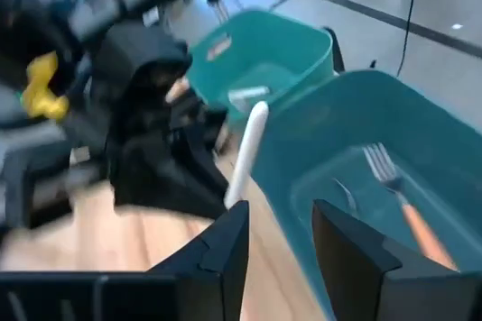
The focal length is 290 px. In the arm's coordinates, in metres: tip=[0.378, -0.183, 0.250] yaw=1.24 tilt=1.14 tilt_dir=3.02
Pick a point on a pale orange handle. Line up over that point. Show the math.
Pale orange handle: pixel (433, 249)
Going straight down, the gripper lands: below the image
Offset right in the image ≈ 0.080 m
Offset up in the image ≈ 0.071 m
Image right, in the arm's axes = (cos(yaw), sin(yaw)) = (cos(1.24), sin(1.24)) = (0.325, 0.946)
Image up, in the arm's axes = (-sin(yaw), cos(yaw)) = (-0.946, 0.325)
Move = offset right × image right + offset up × image up = 0.080 × (0.325, 0.946) + 0.071 × (-0.946, 0.325) = (-0.041, 0.099) m
Goal = tip + move = (0.378, -0.183) + (-0.041, 0.099) = (0.337, -0.084) m
Length of the move = √((-0.041)² + 0.099²) = 0.107 m
Already lined up (within 0.02 m)? 0.107 ≥ 0.02, so no
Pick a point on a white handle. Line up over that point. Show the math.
White handle: pixel (259, 114)
Going straight down, the gripper lands: below the image
Offset right in the image ≈ -0.015 m
Offset up in the image ≈ 0.077 m
Image right, in the arm's axes = (cos(yaw), sin(yaw)) = (cos(1.24), sin(1.24)) = (0.325, 0.946)
Image up, in the arm's axes = (-sin(yaw), cos(yaw)) = (-0.946, 0.325)
Move = offset right × image right + offset up × image up = -0.015 × (0.325, 0.946) + 0.077 × (-0.946, 0.325) = (-0.078, 0.011) m
Goal = tip + move = (0.378, -0.183) + (-0.078, 0.011) = (0.300, -0.172) m
Length of the move = √((-0.078)² + 0.011²) = 0.079 m
Already lined up (within 0.02 m)? 0.079 ≥ 0.02, so no
